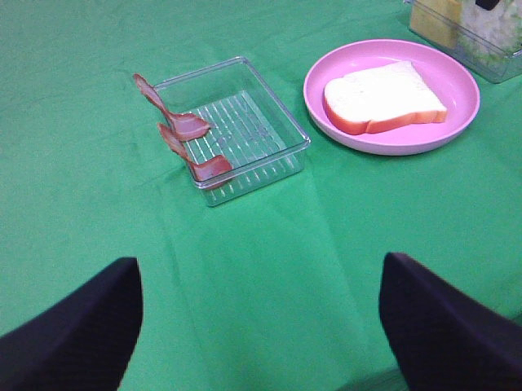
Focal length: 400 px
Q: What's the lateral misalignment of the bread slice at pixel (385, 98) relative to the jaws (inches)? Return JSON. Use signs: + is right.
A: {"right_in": 6.3}
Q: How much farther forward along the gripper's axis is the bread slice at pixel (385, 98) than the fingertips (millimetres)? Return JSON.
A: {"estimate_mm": 396}
